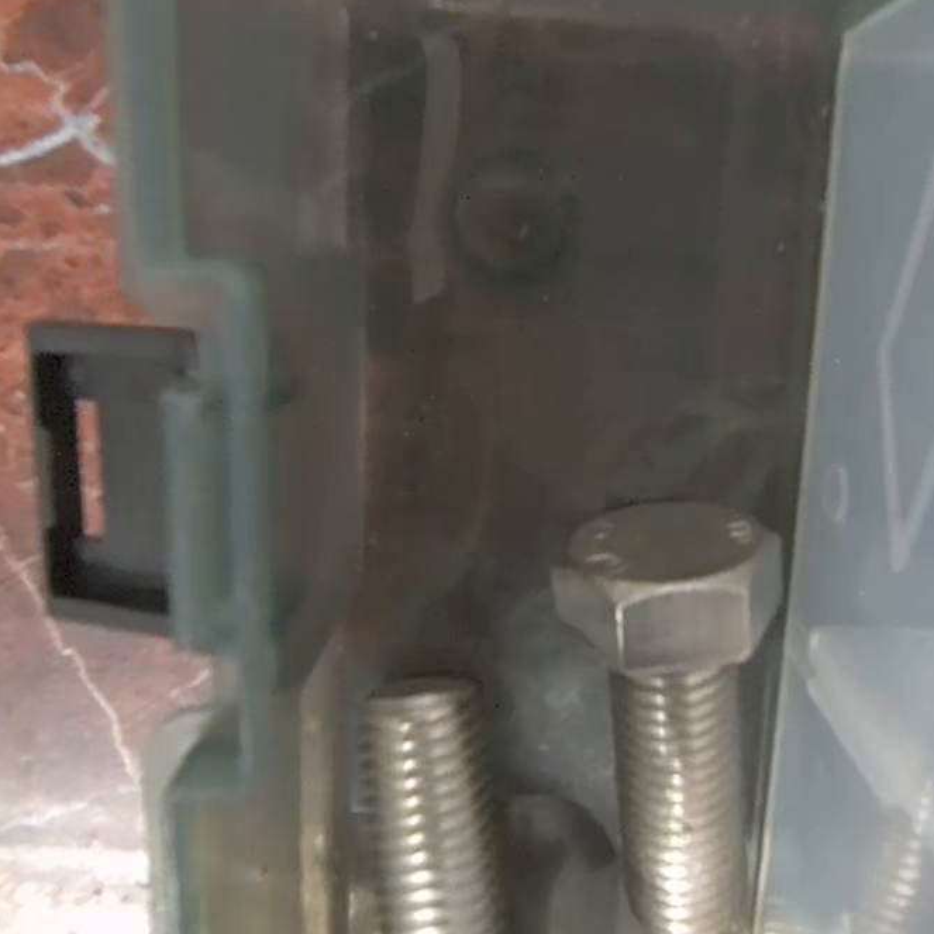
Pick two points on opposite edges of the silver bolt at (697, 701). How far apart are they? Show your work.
True size ~ 4.9 cm
Edges: (649, 505), (746, 895)
Size in the image = sqrt((746 - 649)**2 + (895 - 505)**2) = 402 px
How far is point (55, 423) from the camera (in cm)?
9.1
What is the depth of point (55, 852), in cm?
12.9
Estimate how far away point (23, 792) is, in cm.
12.7
